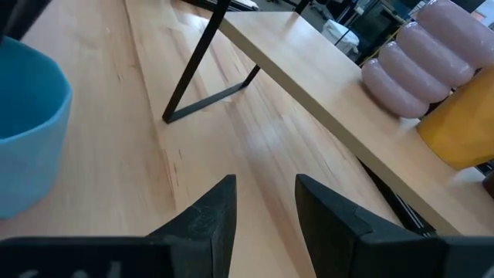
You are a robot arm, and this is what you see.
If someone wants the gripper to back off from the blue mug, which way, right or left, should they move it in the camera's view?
Right.
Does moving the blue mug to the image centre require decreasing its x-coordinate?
No.
